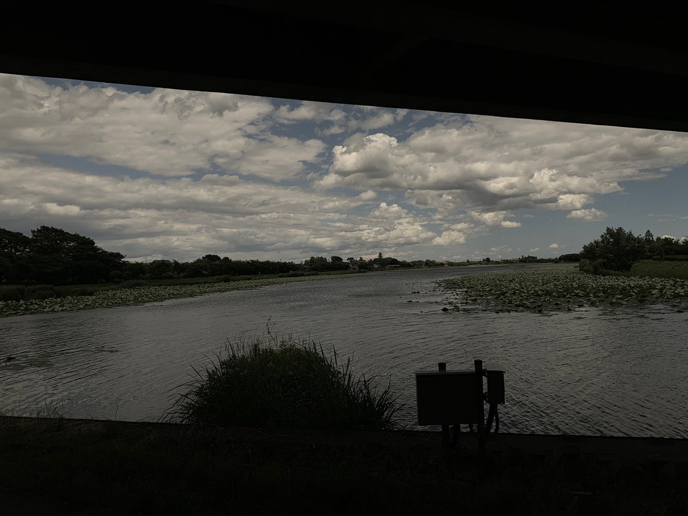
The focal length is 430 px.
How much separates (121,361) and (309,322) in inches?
396

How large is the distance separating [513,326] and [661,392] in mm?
9277

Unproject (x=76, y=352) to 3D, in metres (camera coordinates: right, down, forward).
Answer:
(-9.93, 3.50, 15.95)

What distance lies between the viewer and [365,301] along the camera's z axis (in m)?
34.6

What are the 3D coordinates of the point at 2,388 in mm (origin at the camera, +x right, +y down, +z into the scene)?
(-8732, 3345, 11007)

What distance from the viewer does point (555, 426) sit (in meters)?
7.33

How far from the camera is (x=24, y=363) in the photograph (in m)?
14.1

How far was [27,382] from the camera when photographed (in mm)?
11522

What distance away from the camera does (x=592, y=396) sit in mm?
8777

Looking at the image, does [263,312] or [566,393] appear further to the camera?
[263,312]

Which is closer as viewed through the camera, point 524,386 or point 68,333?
point 524,386

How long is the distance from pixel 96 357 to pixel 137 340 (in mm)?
3279

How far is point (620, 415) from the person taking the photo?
7.67 meters

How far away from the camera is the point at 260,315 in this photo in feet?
89.2

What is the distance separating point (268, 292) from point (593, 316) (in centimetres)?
4112

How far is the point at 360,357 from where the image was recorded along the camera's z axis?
13242 millimetres

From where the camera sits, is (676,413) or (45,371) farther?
(45,371)

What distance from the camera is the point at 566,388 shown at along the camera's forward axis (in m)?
9.39

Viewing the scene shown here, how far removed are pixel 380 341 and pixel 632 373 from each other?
7910 mm

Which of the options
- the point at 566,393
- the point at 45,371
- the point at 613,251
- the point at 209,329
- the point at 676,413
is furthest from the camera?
the point at 613,251

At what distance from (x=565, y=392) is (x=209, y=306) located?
30.3 metres

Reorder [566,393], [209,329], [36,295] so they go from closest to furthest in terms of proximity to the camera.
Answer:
[566,393]
[209,329]
[36,295]

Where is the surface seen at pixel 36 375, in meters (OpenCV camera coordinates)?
(-8.88, 3.38, 12.40)
